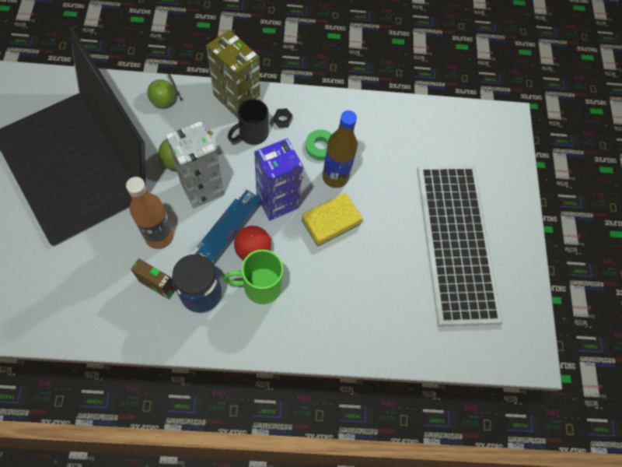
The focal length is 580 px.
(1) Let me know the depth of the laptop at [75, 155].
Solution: The camera is 4.1 feet from the laptop at [75, 155].
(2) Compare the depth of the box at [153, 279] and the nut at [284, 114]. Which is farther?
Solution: The nut.
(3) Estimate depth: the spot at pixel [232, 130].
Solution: Depth: 4.0 feet.
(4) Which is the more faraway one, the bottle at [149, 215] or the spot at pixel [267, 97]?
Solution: The farther one is the spot at pixel [267, 97].
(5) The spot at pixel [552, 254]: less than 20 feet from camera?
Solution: Yes.
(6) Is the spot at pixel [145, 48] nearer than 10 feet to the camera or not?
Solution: Yes.
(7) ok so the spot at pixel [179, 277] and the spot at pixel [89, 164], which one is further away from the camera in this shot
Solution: That would be the spot at pixel [89, 164].
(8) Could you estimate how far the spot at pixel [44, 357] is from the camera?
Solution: 3.6 feet.
